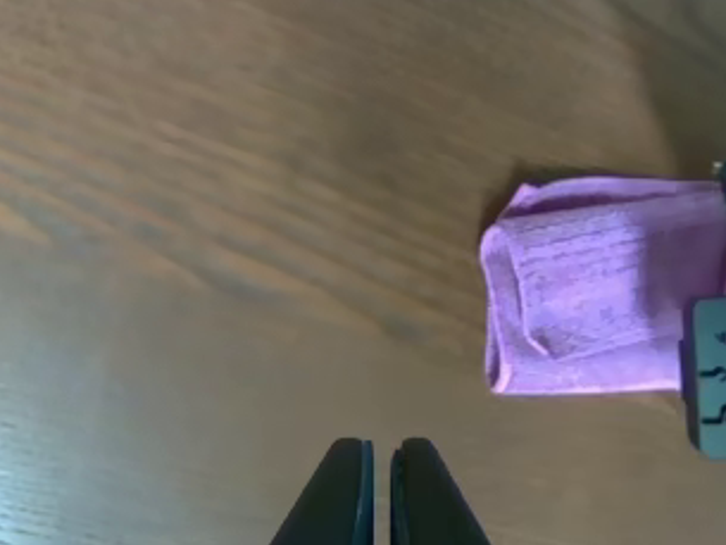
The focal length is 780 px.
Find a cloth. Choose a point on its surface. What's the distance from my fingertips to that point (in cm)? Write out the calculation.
Where the fingertips would meet: pixel (369, 477), depth ≈ 9.5 cm
Cloth: pixel (605, 248), depth ≈ 41.9 cm
Forward = object depth - fingertip depth = 41.9 - 9.5 = 32.4 cm
Right of the fingertips ≈ 12.5 cm
Down from the fingertips ≈ -1.0 cm
Straight-line distance = √(forward² + right² + down²) = √(32.4² + 12.5² + (-1.0)²) = 34.7 cm
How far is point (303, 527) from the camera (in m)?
0.069
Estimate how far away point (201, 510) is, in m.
0.352
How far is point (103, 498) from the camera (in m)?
0.341
